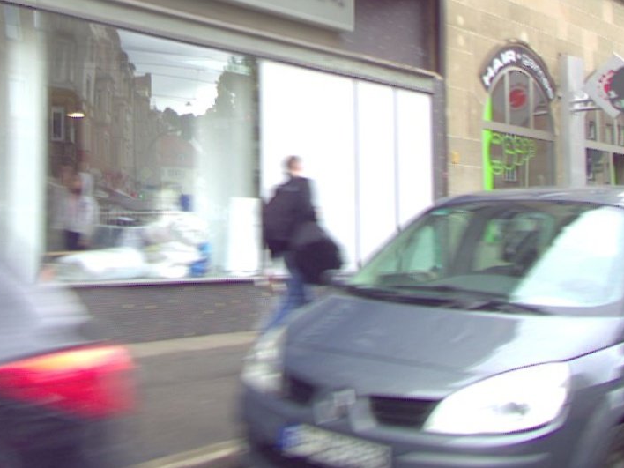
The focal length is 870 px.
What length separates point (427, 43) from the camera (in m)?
12.9

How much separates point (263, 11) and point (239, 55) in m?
0.62

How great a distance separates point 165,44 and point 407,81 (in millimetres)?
3497

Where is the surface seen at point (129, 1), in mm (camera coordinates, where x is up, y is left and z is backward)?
(2138, 1717, -8107)

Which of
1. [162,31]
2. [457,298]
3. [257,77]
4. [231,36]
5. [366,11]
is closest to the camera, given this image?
[457,298]

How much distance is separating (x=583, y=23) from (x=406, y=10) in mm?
5344

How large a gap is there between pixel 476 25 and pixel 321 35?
3.54 meters

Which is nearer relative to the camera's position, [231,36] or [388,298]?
[388,298]

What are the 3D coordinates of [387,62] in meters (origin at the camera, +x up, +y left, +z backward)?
(2.12, -0.91, -11.61)

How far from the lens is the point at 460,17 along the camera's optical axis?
13201mm

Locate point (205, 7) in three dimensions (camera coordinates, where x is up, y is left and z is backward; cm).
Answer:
(234, 112, -928)

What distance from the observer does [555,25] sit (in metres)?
15.7

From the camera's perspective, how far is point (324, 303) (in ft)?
15.6

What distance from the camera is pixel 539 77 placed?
15311 mm

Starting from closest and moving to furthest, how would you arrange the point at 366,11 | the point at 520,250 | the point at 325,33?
the point at 520,250 < the point at 325,33 < the point at 366,11

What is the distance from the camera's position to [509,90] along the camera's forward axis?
47.3 ft

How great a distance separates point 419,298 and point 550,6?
1212cm

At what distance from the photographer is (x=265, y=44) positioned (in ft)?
31.8

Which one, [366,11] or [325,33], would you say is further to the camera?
[366,11]

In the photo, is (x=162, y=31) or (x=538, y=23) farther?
(x=538, y=23)

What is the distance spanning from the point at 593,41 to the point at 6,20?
12.2 m

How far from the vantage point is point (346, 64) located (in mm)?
10916

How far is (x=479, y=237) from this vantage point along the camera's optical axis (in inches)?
240
